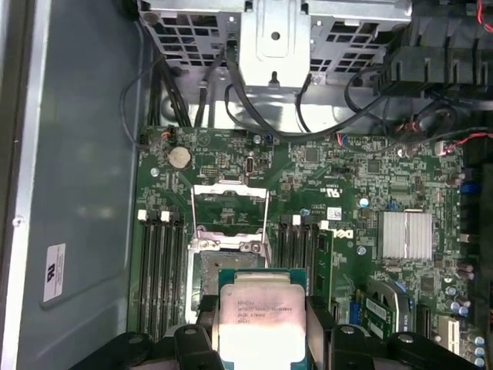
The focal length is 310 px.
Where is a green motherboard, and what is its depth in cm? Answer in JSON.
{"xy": [331, 192], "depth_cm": 28.3}
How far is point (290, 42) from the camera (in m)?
0.208
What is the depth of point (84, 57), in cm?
18.9
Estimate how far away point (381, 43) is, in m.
0.241
